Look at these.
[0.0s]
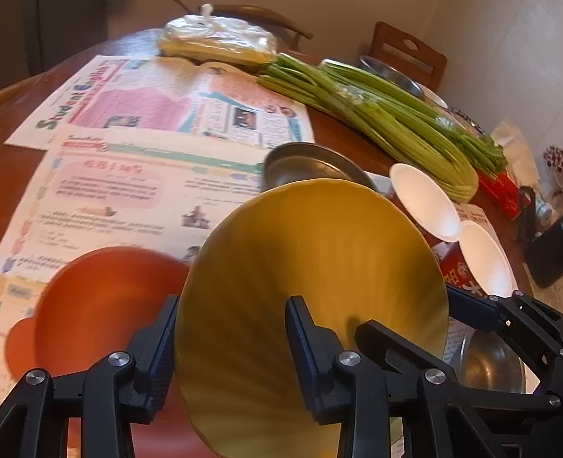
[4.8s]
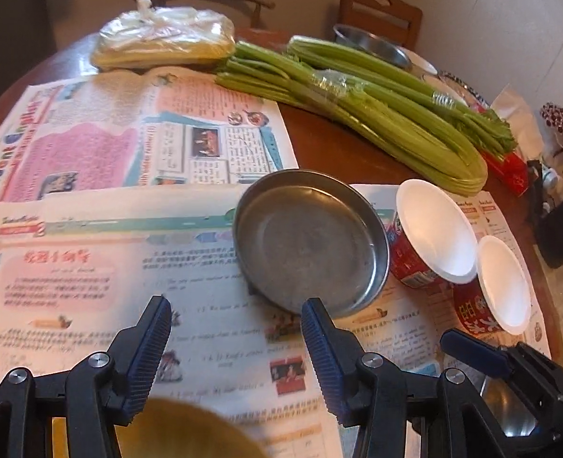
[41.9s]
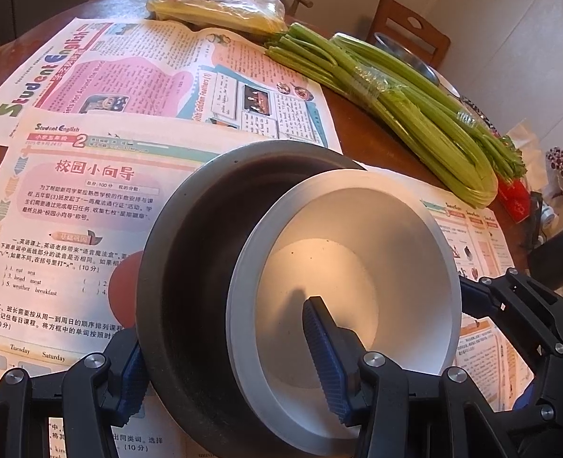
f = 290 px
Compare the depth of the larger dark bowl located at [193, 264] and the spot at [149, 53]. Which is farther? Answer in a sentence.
Comparing the spot at [149, 53] and the larger dark bowl located at [193, 264], the more distant object is the spot at [149, 53].
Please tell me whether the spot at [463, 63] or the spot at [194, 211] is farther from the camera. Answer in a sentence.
Between the spot at [463, 63] and the spot at [194, 211], the one lying at greater depth is the spot at [463, 63].
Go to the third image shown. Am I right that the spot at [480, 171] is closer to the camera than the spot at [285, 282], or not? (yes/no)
no
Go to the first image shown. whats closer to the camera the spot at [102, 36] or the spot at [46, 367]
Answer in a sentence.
When the spot at [102, 36] and the spot at [46, 367] are compared by distance to the camera, the closer is the spot at [46, 367].
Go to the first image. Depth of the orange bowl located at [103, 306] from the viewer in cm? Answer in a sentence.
Relative to the camera, the orange bowl located at [103, 306] sits at a depth of 16.3 cm.
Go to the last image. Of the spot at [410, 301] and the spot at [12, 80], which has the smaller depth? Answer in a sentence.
Out of the spot at [410, 301] and the spot at [12, 80], closest to the camera is the spot at [410, 301].
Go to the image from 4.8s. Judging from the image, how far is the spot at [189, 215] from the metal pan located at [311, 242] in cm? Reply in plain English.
Straight-line distance, the spot at [189, 215] to the metal pan located at [311, 242]: 10.6 cm.
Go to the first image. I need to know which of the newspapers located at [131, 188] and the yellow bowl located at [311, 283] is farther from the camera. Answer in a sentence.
Between the newspapers located at [131, 188] and the yellow bowl located at [311, 283], the object deeper in the scene is the newspapers.
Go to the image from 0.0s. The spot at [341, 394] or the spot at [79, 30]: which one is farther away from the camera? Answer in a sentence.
Given the spot at [341, 394] and the spot at [79, 30], the farther one from the lens is the spot at [79, 30].
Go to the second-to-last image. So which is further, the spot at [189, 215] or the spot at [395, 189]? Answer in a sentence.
Given the spot at [189, 215] and the spot at [395, 189], the farther one from the lens is the spot at [395, 189].
